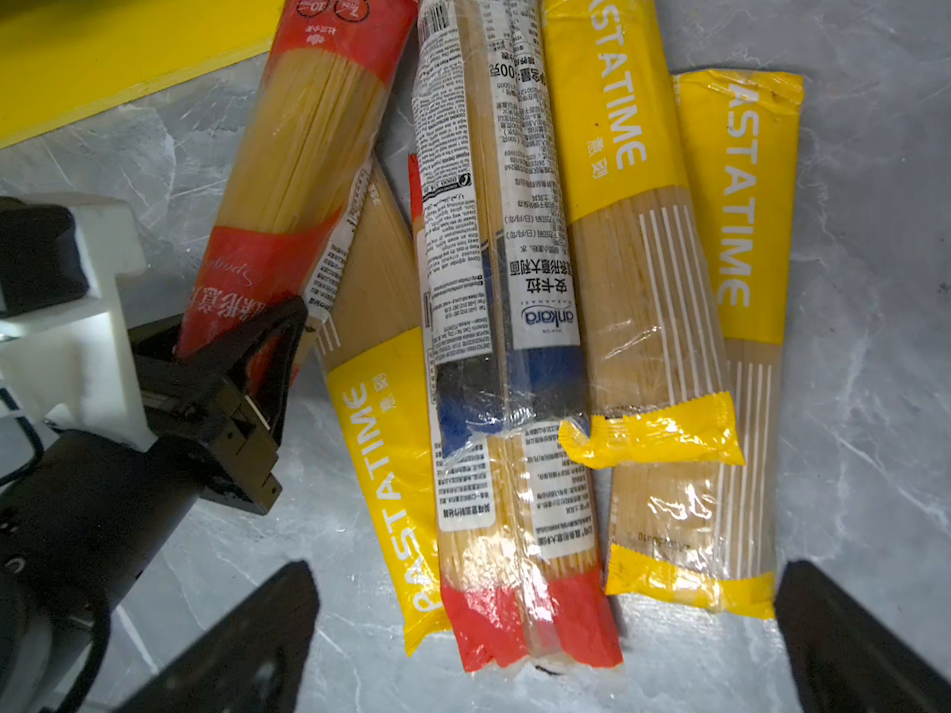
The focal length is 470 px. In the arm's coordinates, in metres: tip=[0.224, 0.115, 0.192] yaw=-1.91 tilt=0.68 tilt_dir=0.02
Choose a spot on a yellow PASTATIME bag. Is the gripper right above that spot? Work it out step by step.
Yellow PASTATIME bag: at (650, 334)
Spot straight below the gripper: (624, 468)
Gap right in the image ≈ 0.017 m
Gap up in the image ≈ 0.062 m
Image right, in the arm's axes = (cos(yaw), sin(yaw)) = (cos(-1.91), sin(-1.91)) = (-0.333, -0.943)
Image up, in the arm's axes = (-sin(yaw), cos(yaw)) = (0.943, -0.333)
Move = gap right × image right + gap up × image up = 0.017 × (-0.333, -0.943) + 0.062 × (0.943, -0.333) = (0.053, -0.037) m
Target = tip + move = (0.224, 0.115) + (0.053, -0.037) = (0.277, 0.078) m
Length of the move = √(0.053² + (-0.037)²) = 0.065 m
Lined up (within 0.02 m)? 0.065 ≥ 0.02, so no
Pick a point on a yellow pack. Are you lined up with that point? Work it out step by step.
Yellow pack: at (380, 395)
Spot straight below the gripper: (624, 468)
Gap right in the image ≈ -0.142 m
Gap up in the image ≈ 0.036 m
Image right, in the arm's axes = (cos(yaw), sin(yaw)) = (cos(-1.91), sin(-1.91)) = (-0.333, -0.943)
Image up, in the arm's axes = (-sin(yaw), cos(yaw)) = (0.943, -0.333)
Move = gap right × image right + gap up × image up = -0.142 × (-0.333, -0.943) + 0.036 × (0.943, -0.333) = (0.081, 0.122) m
Target = tip + move = (0.224, 0.115) + (0.081, 0.122) = (0.305, 0.237) m
Length of the move = √(0.081² + 0.122²) = 0.146 m
Lined up (within 0.02 m)? 0.146 ≥ 0.02, so no
